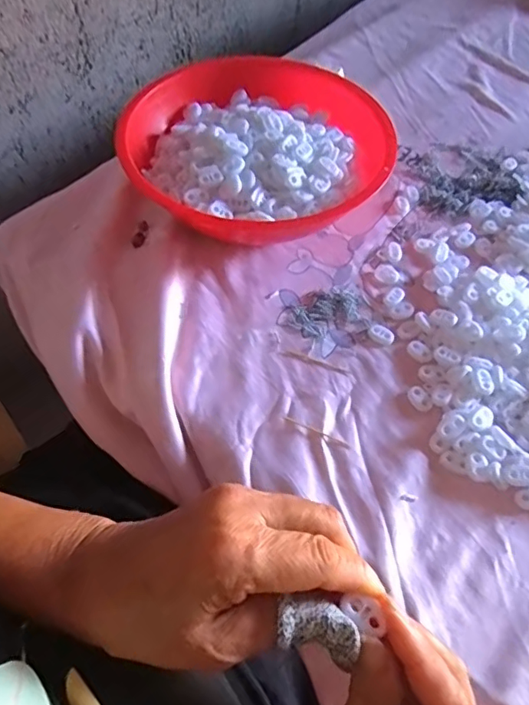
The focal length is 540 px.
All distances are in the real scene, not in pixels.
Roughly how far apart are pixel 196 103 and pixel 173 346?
0.270m

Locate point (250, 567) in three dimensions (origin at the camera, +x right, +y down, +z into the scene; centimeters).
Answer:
(-0.6, 8.6, 21.5)

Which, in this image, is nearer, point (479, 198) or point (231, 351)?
point (231, 351)

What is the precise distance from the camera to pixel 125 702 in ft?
0.770

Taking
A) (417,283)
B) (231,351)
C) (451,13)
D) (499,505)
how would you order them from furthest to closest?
(451,13)
(417,283)
(231,351)
(499,505)

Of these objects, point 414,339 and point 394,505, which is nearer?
point 394,505

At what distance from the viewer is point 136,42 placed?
2.395 ft

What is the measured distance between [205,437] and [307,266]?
194mm

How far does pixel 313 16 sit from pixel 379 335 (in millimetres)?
784

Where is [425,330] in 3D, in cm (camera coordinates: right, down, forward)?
(13.9, -1.9, 46.3)

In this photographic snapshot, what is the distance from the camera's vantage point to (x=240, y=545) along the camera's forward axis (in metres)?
0.216

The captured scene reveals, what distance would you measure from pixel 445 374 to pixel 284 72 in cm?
35.0

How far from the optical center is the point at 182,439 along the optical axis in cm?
41.1

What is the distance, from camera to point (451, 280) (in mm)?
485

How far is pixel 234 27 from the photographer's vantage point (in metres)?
0.855

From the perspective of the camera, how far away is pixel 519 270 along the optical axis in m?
0.501

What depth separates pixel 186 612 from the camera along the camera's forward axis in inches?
8.58

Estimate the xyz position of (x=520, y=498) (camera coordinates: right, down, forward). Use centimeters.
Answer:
(18.4, 10.5, 38.5)

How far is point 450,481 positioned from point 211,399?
0.190m

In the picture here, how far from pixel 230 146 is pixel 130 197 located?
0.403ft

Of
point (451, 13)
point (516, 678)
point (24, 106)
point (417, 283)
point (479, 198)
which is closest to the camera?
point (516, 678)

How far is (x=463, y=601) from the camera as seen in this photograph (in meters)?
0.349

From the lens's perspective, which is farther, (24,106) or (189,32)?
(189,32)
